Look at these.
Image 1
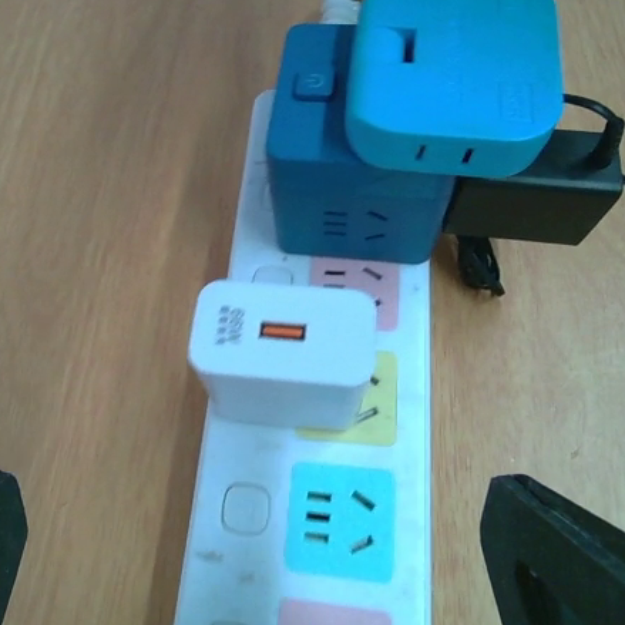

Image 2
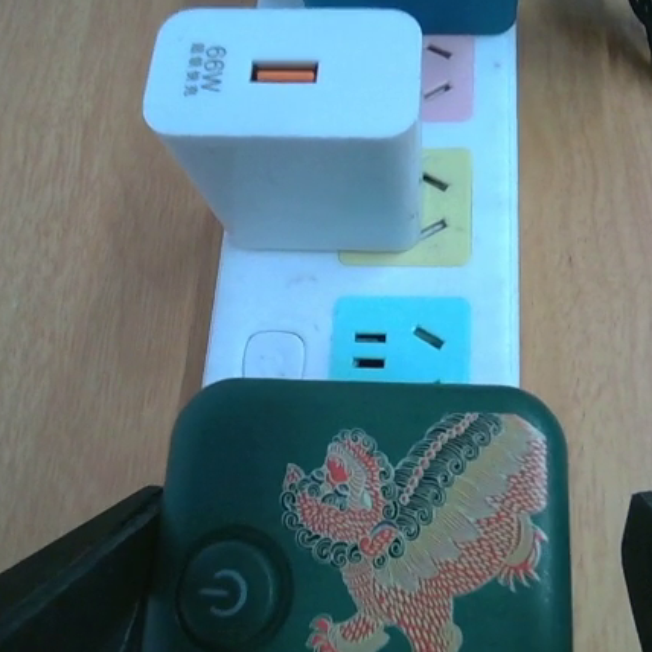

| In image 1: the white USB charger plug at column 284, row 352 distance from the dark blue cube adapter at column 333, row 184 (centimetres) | 6 |
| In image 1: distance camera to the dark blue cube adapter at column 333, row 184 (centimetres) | 18 |
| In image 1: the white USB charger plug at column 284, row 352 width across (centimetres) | 5 |
